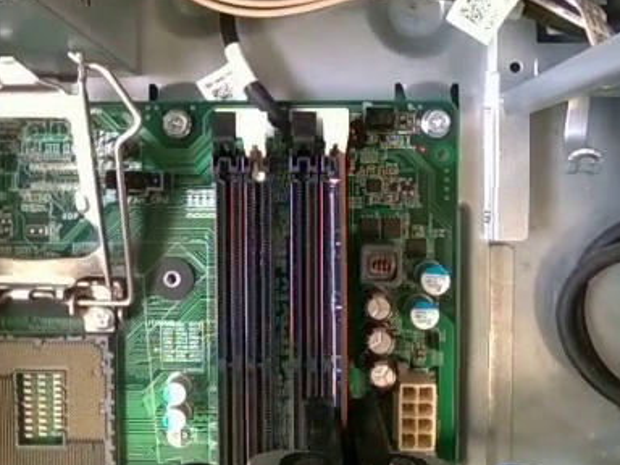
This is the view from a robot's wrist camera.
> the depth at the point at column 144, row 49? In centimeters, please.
18.5 cm
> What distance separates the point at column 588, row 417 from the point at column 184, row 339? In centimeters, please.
12.5 cm
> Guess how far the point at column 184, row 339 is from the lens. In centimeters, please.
18.0 cm
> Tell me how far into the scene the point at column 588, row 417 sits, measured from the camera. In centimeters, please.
19.8 cm
